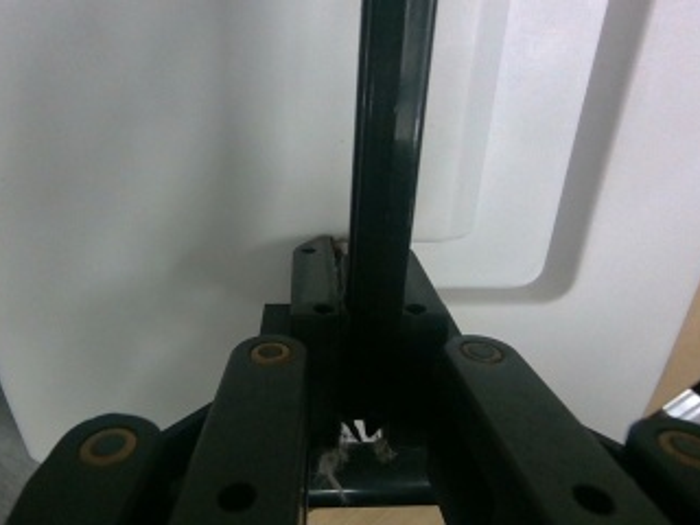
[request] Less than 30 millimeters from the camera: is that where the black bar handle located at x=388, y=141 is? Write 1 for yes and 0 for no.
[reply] 0
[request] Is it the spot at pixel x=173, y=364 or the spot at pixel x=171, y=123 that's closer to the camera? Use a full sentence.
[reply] Of the spot at pixel x=173, y=364 and the spot at pixel x=171, y=123, the camera is closer to the spot at pixel x=171, y=123.
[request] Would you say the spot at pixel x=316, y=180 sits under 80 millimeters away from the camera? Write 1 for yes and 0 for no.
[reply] 0
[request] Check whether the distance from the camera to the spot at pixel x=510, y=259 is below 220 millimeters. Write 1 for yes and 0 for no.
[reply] 1
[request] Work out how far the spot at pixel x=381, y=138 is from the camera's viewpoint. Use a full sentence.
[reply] Along the camera's viewing axis, the spot at pixel x=381, y=138 is 69 millimeters out.
